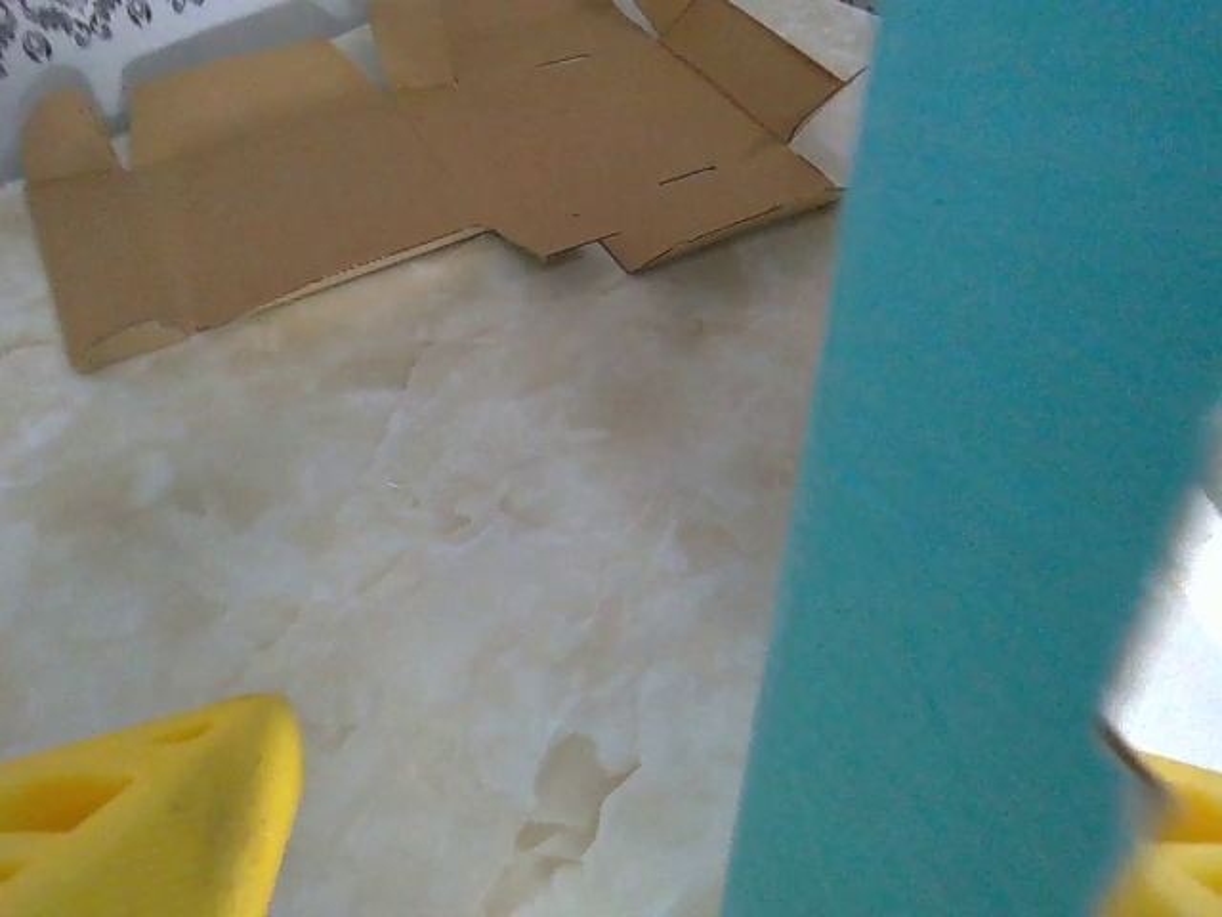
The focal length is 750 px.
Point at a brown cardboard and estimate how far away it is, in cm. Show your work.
Position in the image: (537, 123)
Edges: (36, 221), (830, 75)
Apparent span = √((830 − 36)² + (221 − 75)²) = 807 px
Physical span ≈ 44.6 cm
Distance from the camera = focal length × physical span ÷ apparent span = 750 × 44.6 ÷ 807 = 41.4 cm
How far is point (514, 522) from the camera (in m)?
0.29
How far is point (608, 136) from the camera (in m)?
0.45
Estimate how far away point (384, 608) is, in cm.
27.1
